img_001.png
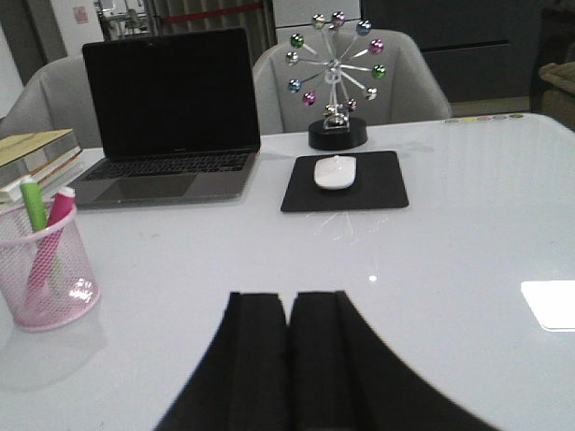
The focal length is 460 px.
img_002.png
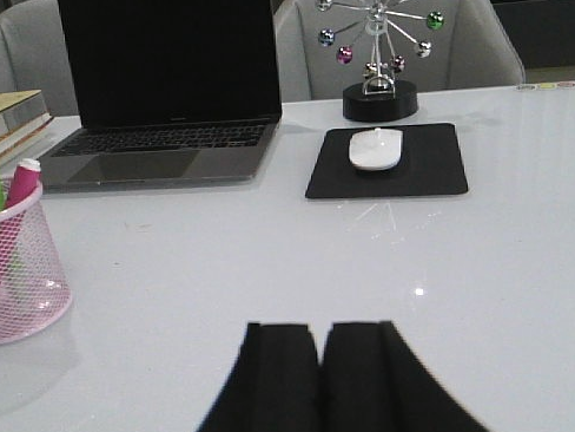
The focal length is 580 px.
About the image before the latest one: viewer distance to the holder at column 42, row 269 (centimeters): 41
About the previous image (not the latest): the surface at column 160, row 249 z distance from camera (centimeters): 55
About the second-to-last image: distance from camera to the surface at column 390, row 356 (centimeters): 9
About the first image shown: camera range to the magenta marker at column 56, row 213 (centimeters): 42
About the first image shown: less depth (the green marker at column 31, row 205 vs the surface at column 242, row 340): surface at column 242, row 340
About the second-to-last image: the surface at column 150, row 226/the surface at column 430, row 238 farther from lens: surface at column 150, row 226
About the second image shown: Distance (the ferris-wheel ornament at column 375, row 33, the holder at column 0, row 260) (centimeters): 53
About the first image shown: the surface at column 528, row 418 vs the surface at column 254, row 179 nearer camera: surface at column 528, row 418
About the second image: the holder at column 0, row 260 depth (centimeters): 41
